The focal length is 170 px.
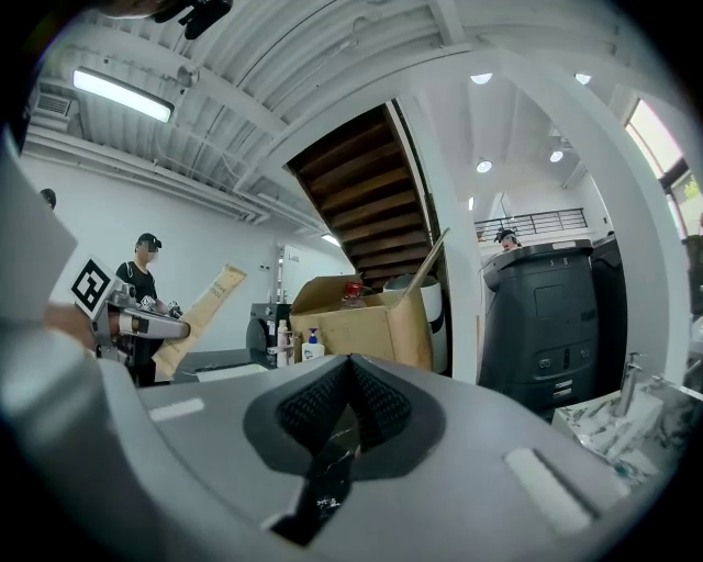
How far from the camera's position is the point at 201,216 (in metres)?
1.931

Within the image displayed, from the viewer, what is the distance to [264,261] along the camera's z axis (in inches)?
108.25

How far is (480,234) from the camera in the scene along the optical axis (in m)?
4.351

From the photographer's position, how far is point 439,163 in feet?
2.230

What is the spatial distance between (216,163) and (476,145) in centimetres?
457.4

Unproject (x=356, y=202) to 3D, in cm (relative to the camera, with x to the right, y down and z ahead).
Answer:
(5.6, -92.1, 194.8)

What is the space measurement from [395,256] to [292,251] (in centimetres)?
201.3

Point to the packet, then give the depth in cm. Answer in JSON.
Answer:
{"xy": [203, 301], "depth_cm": 21.9}

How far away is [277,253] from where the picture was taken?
2.961 m

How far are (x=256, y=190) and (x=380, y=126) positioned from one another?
1.891 metres

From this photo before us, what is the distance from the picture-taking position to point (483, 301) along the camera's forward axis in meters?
0.876

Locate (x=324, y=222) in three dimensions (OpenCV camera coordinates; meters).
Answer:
(-0.372, -0.750, 2.190)

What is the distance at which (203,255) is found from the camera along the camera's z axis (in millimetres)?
1956

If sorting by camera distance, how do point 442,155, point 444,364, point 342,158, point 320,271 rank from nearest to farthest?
point 442,155 < point 444,364 < point 342,158 < point 320,271

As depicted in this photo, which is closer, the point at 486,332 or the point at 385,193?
the point at 486,332

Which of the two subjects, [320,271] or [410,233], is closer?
[410,233]

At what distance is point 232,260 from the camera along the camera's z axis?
7.556ft

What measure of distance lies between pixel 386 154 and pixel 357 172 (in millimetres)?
376
